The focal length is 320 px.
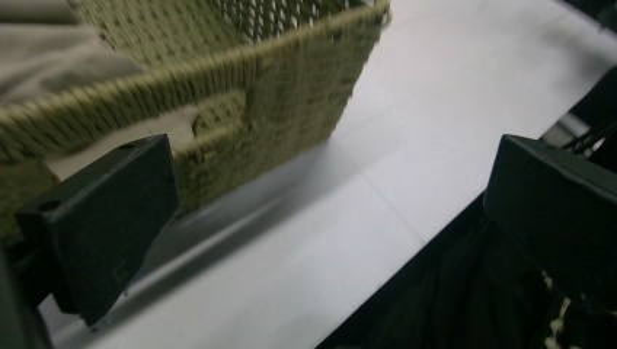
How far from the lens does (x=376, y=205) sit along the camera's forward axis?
237mm

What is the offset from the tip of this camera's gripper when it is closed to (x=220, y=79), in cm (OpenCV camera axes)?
(-3.8, -3.2, 1.3)

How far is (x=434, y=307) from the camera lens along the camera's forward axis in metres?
0.276

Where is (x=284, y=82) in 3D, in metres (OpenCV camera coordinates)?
(-0.012, -0.045, 0.153)

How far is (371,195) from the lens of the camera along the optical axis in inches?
9.52

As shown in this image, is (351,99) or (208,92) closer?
(208,92)

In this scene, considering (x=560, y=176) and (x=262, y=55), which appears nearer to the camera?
(x=560, y=176)

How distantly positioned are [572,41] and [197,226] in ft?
1.914

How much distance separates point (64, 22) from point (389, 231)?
0.233 metres

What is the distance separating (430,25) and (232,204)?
34.4 centimetres

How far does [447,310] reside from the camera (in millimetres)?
275

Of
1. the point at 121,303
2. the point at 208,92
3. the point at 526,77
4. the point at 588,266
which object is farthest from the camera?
the point at 526,77

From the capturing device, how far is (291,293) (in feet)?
0.625

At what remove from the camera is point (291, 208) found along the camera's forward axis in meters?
0.220

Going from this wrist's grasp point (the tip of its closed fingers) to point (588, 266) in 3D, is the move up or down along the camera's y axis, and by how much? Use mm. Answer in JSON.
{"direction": "down", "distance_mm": 23}

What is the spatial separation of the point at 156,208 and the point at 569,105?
0.470m

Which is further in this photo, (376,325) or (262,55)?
(376,325)

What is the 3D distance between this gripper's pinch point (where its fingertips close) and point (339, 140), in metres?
0.159

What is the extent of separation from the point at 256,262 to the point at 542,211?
0.518ft

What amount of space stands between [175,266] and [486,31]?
1.539 feet

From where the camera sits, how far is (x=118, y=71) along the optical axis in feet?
0.510

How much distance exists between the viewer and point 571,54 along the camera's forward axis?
445 millimetres

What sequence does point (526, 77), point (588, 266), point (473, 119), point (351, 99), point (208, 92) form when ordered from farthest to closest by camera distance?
point (526, 77), point (473, 119), point (351, 99), point (208, 92), point (588, 266)

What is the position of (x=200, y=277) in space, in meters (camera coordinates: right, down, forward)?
(-0.063, 0.060, 0.183)

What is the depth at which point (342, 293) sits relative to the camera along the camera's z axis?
7.77 inches

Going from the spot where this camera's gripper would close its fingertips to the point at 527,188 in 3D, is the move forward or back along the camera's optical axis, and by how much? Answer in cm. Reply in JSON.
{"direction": "back", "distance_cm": 3.4}

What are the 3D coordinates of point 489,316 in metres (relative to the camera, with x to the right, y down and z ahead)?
(0.150, 0.117, 0.259)
